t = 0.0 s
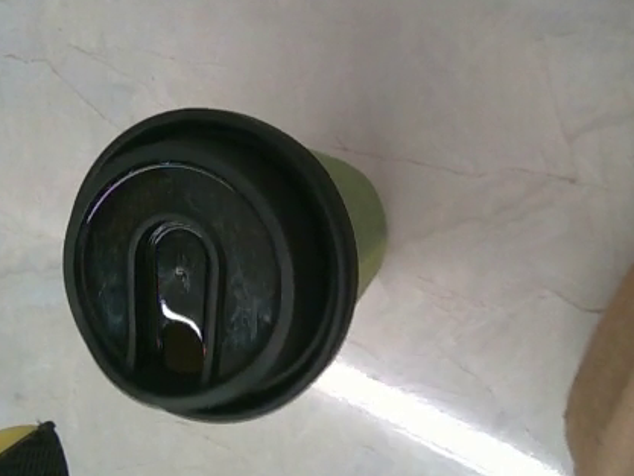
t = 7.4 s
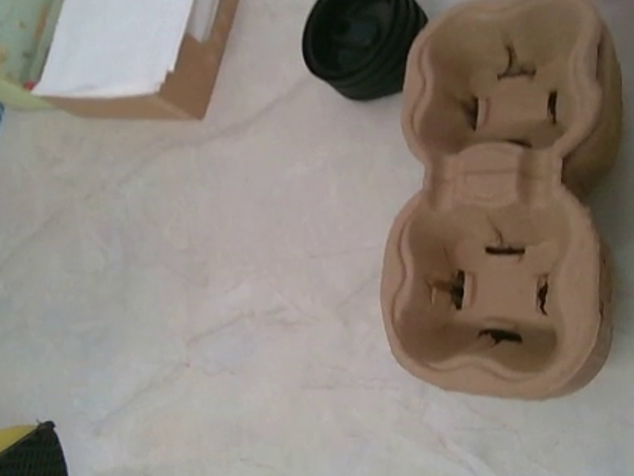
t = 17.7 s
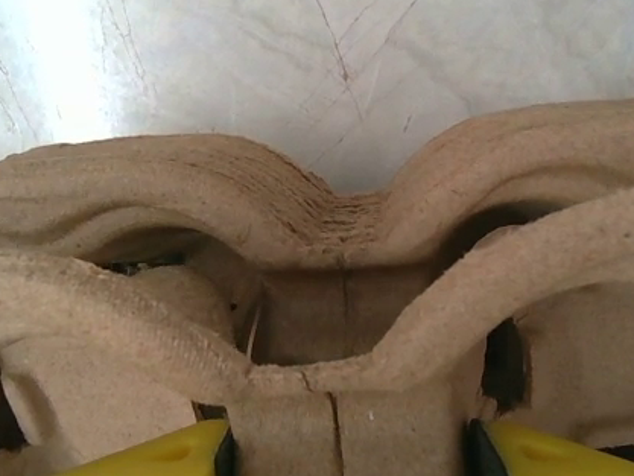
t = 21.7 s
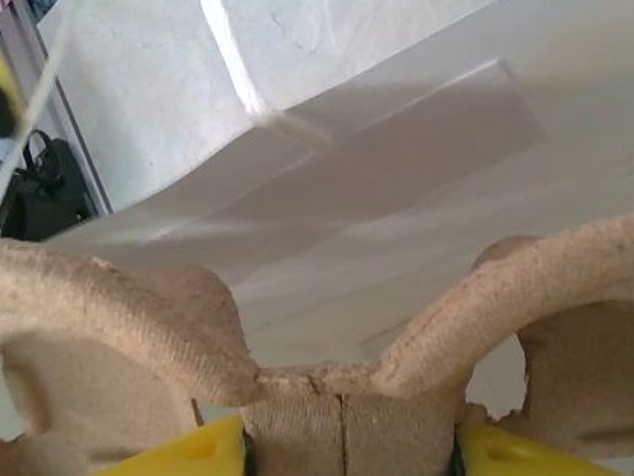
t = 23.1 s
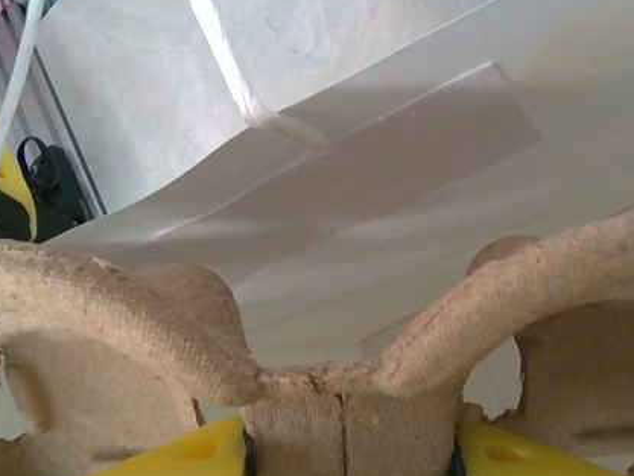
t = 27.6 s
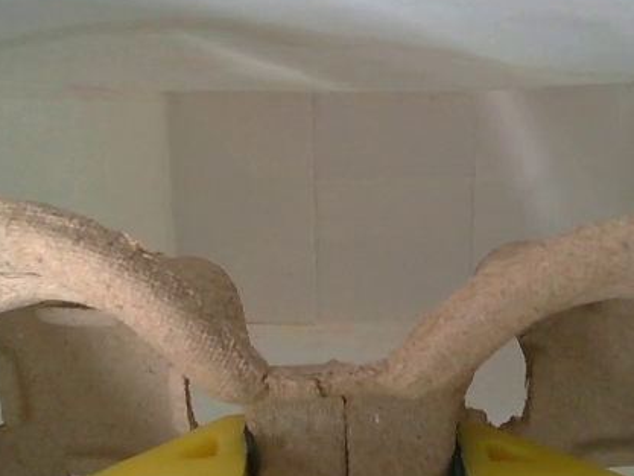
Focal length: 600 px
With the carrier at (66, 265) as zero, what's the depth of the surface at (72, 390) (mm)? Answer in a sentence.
The distance from the camera to the surface at (72, 390) exceeds that to the carrier at (66, 265) by 39 mm.

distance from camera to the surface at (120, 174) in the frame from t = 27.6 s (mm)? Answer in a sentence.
The surface at (120, 174) in the frame from t = 27.6 s appears at a camera distance of 276 mm.

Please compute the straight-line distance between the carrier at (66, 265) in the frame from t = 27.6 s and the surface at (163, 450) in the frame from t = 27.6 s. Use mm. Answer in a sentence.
Going straight from the carrier at (66, 265) in the frame from t = 27.6 s to the surface at (163, 450) in the frame from t = 27.6 s covers 28 mm.

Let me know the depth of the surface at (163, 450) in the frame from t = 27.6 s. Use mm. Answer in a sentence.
The z-distance from the camera to the surface at (163, 450) in the frame from t = 27.6 s is 80 mm.

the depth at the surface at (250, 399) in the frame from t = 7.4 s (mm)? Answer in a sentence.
The surface at (250, 399) in the frame from t = 7.4 s lies at roughly 470 mm from the camera.

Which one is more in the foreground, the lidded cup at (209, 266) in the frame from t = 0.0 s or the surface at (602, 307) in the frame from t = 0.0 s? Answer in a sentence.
Between the lidded cup at (209, 266) in the frame from t = 0.0 s and the surface at (602, 307) in the frame from t = 0.0 s, the one that comes first in depth is the lidded cup at (209, 266) in the frame from t = 0.0 s.

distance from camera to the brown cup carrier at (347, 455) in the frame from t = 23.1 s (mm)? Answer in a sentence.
The distance from the camera to the brown cup carrier at (347, 455) in the frame from t = 23.1 s is 72 mm.

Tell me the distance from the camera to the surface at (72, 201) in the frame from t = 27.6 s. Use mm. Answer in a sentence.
As far as I can tell, the surface at (72, 201) in the frame from t = 27.6 s is 277 mm from the camera.

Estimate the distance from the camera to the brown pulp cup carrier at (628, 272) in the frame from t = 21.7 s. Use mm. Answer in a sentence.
The distance from the camera to the brown pulp cup carrier at (628, 272) in the frame from t = 21.7 s is 65 mm.

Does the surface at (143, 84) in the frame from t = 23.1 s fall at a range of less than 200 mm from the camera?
no

